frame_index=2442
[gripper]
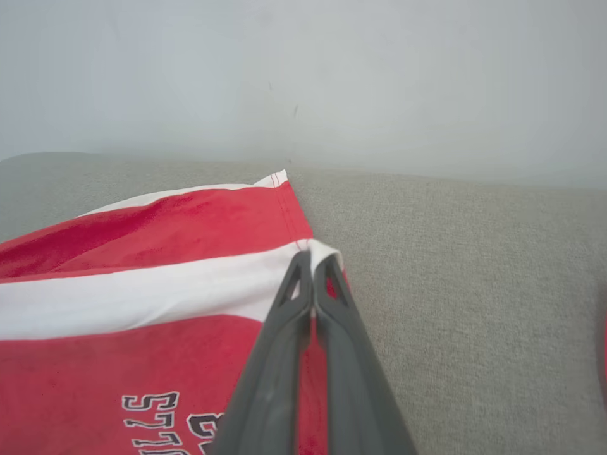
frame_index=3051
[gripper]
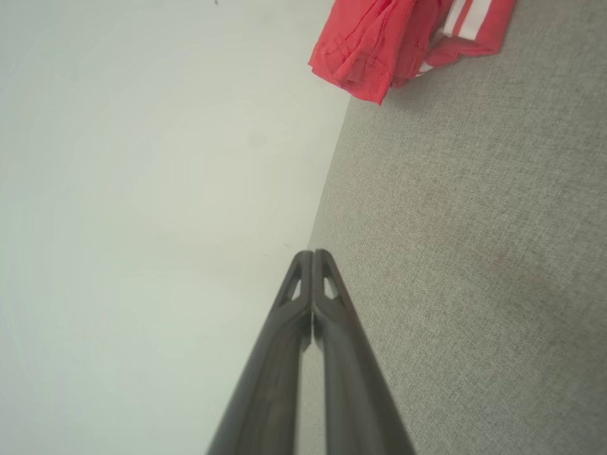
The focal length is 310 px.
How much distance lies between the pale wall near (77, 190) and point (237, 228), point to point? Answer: 26cm
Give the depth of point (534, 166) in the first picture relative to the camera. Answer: 38cm
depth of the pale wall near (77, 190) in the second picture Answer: 52cm
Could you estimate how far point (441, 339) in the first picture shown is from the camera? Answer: 17cm
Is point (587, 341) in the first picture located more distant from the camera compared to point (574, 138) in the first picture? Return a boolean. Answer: false
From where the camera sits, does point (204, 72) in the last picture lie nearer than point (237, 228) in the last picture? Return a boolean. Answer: true
